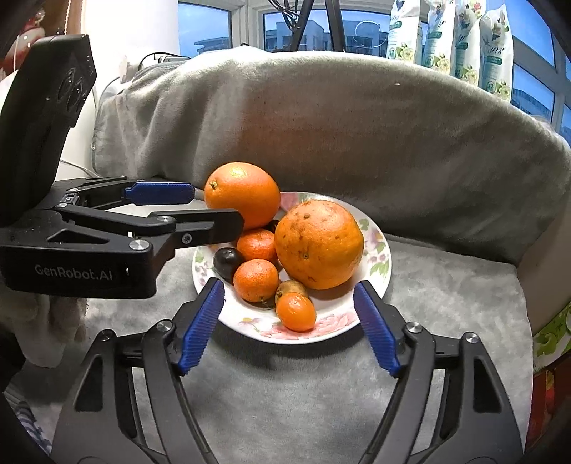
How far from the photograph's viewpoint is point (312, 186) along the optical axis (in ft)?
0.841

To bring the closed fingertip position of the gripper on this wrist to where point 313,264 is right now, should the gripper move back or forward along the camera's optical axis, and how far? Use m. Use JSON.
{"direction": "forward", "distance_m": 0.028}

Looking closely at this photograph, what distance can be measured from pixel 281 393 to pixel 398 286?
0.143 metres

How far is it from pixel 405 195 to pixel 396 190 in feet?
0.036

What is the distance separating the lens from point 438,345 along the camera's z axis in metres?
0.064

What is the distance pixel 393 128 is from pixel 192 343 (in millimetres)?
219

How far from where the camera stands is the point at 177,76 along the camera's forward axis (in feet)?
0.718

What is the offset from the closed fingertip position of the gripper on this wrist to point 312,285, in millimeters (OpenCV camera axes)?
(19, 10, 37)

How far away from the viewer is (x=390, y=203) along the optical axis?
0.224 m

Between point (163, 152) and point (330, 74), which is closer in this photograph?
point (330, 74)

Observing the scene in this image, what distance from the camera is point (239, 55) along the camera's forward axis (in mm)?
190

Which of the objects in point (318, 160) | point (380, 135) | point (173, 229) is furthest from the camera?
point (318, 160)

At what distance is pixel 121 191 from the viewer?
0.126m

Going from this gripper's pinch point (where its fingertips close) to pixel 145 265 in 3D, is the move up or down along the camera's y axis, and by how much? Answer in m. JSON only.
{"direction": "up", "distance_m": 0.023}

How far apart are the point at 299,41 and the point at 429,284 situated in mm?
363

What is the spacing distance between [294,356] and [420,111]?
23.4cm

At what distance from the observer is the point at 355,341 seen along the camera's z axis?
15.0 cm

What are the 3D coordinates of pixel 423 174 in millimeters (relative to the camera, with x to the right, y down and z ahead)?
(138, -52, 188)

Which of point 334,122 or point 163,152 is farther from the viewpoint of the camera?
point 163,152

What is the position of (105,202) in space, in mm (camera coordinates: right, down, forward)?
(-127, -16, 114)

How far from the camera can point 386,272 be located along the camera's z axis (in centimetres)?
16.4

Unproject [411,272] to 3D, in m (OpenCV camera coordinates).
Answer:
(0.128, 0.049, 0.198)

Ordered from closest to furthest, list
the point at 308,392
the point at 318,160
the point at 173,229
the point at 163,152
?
the point at 173,229 < the point at 308,392 < the point at 318,160 < the point at 163,152

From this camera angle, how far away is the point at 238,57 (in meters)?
0.189

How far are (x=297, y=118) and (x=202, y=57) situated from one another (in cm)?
17.6

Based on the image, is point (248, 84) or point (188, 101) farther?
point (188, 101)

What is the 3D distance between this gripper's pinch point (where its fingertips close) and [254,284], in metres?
0.042
